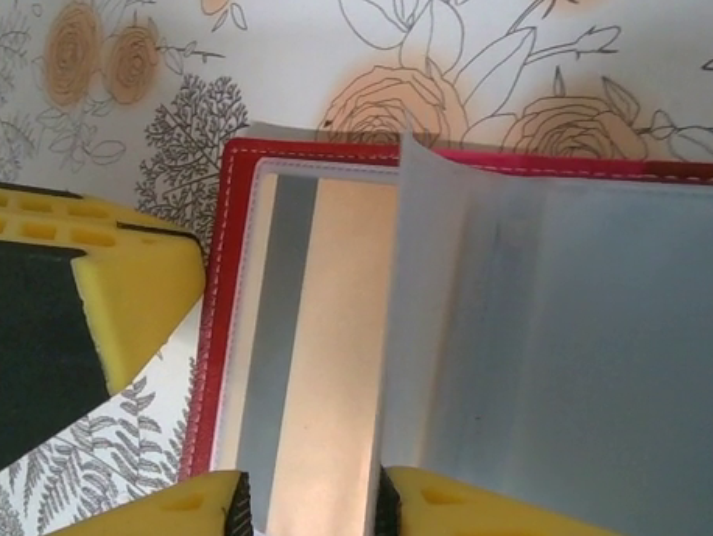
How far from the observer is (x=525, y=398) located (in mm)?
116

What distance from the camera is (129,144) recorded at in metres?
0.196

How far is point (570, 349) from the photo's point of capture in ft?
0.368

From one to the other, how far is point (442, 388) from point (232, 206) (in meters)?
0.075

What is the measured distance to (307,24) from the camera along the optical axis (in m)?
0.155

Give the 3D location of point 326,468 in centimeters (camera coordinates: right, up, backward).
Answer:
(-0.7, -4.6, -14.0)

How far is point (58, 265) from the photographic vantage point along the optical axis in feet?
0.393

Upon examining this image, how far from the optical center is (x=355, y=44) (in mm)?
146

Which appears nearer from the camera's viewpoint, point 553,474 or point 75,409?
point 553,474

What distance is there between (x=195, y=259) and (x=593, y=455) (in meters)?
0.102

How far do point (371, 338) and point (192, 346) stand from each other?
0.067 meters

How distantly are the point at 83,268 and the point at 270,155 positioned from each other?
5.6 centimetres

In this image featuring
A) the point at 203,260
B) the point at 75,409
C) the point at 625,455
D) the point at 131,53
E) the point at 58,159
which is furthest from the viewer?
the point at 58,159

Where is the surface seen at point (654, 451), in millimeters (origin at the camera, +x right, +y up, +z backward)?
(49, -30, -105)

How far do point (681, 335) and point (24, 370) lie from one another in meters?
0.126

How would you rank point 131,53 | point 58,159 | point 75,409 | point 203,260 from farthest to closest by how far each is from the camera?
point 58,159 → point 131,53 → point 203,260 → point 75,409

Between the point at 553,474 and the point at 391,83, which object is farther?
the point at 391,83

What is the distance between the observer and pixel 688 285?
0.340 ft

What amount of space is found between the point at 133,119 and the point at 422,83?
0.350ft

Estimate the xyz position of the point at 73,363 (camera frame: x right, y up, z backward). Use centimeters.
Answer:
(-6.2, -2.1, -12.9)

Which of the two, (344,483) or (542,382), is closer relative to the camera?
(542,382)

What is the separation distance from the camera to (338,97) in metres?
0.149

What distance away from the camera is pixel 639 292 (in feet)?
0.352
